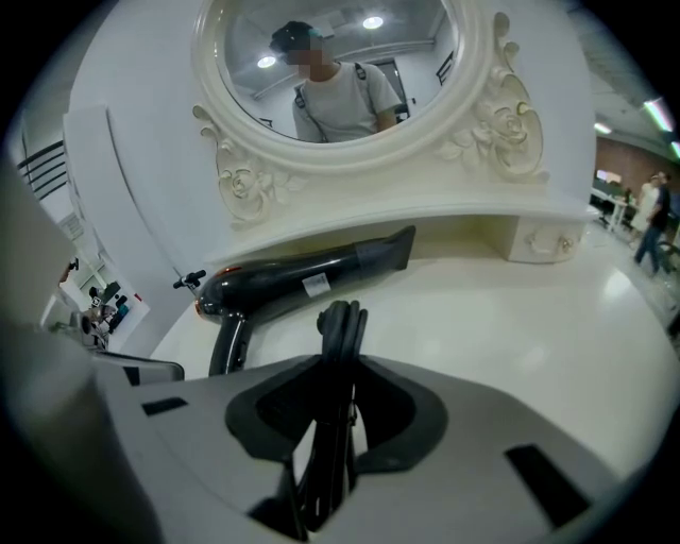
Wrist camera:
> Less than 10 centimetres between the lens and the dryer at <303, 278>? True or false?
false
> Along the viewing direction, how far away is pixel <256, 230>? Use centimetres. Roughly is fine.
Along the camera's viewing axis, pixel <256, 230> is 35 centimetres out.
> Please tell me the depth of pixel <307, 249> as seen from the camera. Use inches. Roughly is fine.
In camera coordinates, pixel <307, 249> has a depth of 9 inches.
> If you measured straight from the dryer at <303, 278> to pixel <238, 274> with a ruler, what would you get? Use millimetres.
A string stretched from the dryer at <303, 278> to pixel <238, 274> would measure 79 millimetres.
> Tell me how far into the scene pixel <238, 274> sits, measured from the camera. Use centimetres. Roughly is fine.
The distance between the lens and pixel <238, 274> is 17 centimetres.
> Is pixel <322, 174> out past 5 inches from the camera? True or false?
true
